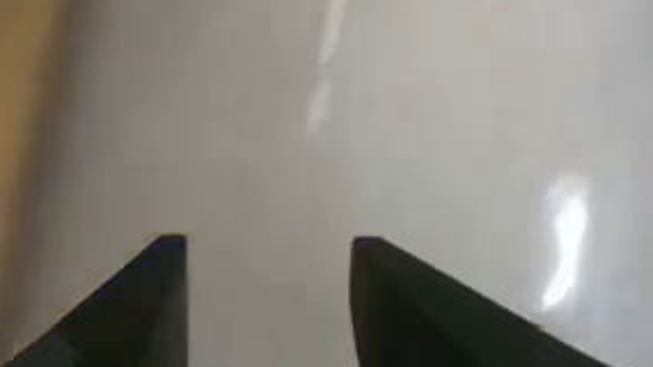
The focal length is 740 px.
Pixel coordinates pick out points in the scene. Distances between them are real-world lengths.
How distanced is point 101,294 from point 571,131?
0.739 feet

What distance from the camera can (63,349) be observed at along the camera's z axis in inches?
2.66

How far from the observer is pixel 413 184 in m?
0.281

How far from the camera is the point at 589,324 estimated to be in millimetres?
270

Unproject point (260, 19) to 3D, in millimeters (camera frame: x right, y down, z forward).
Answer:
(-27, -65, 293)

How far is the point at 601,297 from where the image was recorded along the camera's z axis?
270 millimetres

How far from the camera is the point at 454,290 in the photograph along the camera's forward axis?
9.0 centimetres

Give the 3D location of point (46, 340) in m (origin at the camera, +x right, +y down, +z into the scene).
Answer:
(-0.027, 0.015, 0.069)

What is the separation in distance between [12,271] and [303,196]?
125 mm

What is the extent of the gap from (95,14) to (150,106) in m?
0.049

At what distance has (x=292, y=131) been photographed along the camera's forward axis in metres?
0.288

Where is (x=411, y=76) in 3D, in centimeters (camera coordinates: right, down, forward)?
(3.1, -4.0, 28.5)

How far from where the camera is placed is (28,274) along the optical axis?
0.294 meters

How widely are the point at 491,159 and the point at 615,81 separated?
0.050 metres

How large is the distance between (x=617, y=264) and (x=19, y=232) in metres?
0.226

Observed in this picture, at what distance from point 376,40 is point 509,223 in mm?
82

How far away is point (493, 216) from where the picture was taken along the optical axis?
276mm

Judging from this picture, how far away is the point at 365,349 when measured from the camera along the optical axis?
0.101m
